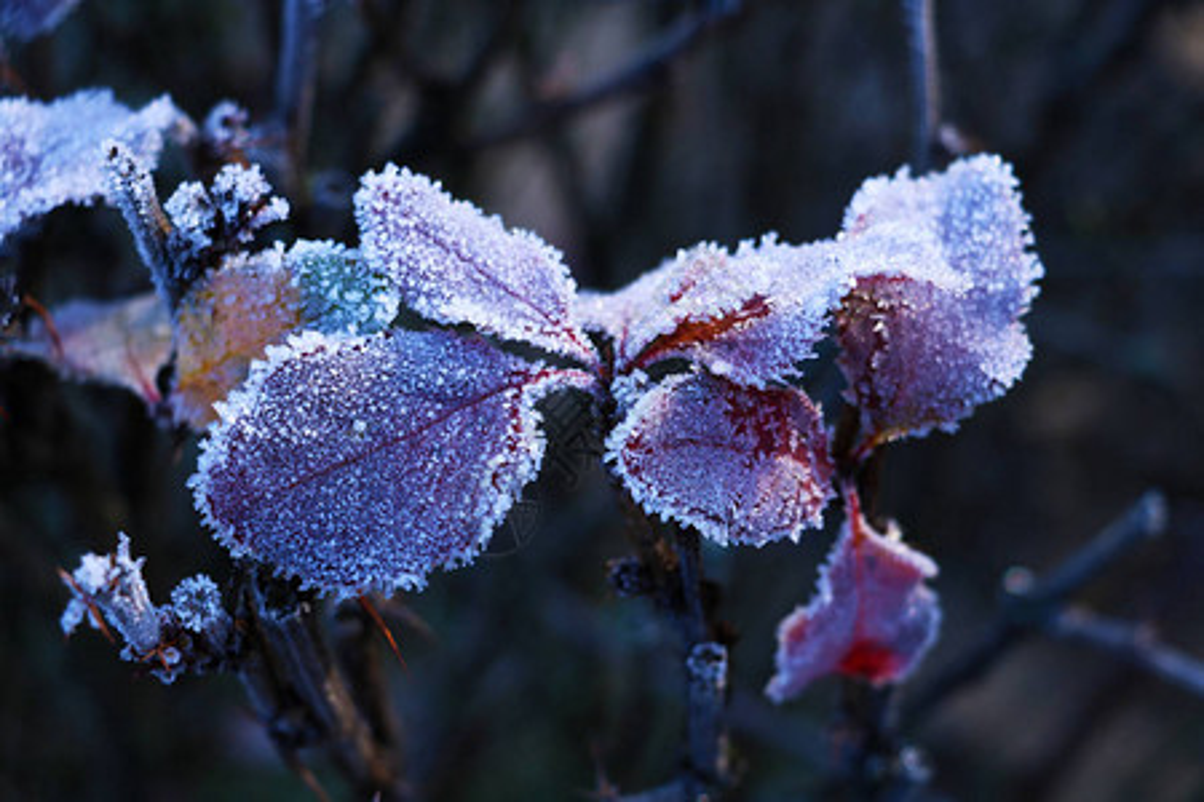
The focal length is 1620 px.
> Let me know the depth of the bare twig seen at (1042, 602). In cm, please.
about 13.3 centimeters
